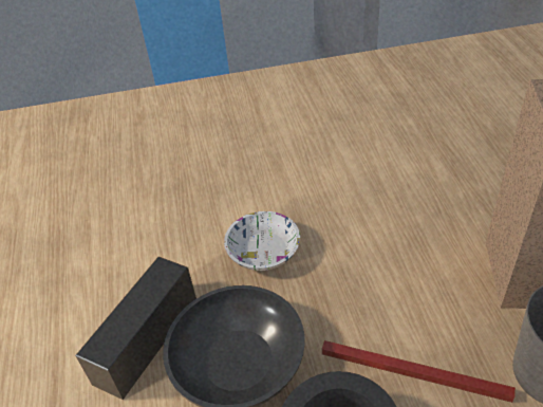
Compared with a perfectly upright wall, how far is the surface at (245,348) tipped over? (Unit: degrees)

90

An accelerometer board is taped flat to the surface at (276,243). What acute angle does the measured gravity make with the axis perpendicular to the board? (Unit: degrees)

0

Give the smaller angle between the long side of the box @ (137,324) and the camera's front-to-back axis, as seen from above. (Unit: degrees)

32

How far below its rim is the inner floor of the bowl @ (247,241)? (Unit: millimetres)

21

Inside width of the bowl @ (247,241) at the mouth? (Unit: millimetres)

83

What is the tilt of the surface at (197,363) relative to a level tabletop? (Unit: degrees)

28

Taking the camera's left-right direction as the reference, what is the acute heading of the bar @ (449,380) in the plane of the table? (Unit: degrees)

20

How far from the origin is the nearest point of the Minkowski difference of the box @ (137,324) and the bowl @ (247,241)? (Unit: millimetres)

54

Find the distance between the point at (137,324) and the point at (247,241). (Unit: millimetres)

183

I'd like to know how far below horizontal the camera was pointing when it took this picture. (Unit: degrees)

45

